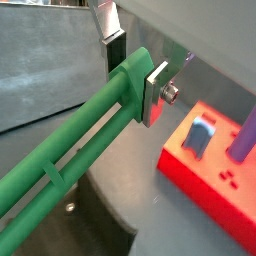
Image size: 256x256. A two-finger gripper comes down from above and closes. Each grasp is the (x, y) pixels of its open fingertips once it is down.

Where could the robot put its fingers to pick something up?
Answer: [[185, 131], [209, 150]]

